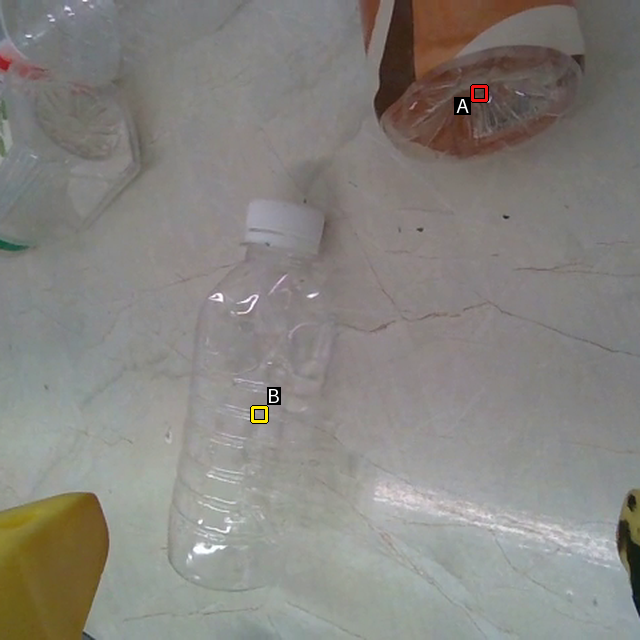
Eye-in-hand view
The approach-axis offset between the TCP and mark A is 9.0 cm.
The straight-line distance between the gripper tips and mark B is 16.7 cm.
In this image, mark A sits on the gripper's right.
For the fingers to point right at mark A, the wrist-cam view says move up.
